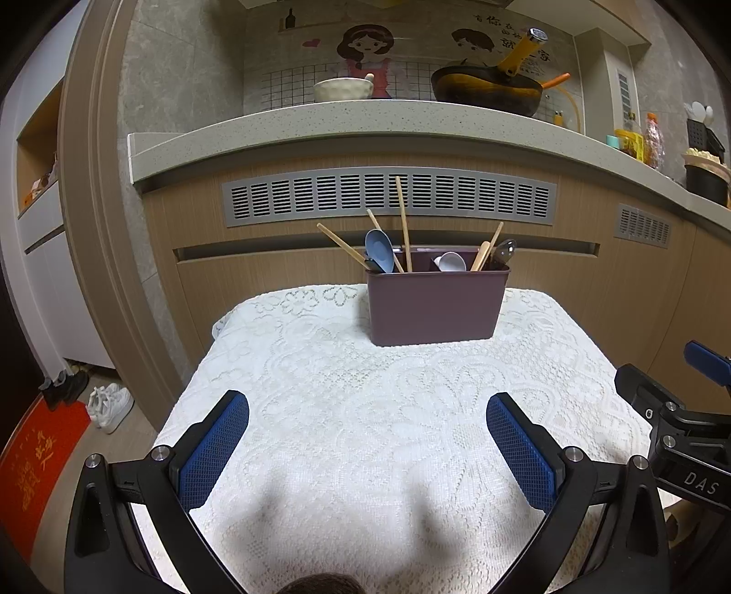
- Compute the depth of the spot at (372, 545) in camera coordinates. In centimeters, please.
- 15.3 cm.
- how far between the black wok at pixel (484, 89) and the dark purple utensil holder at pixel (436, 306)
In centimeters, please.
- 53.1 cm.
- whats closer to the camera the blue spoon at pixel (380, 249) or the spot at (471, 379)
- The spot at (471, 379).
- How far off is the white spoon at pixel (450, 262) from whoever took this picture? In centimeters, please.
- 35.5 cm.
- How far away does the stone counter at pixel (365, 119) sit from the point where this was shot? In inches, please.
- 13.4 in.
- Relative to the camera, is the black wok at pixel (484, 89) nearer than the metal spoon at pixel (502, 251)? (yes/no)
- No.
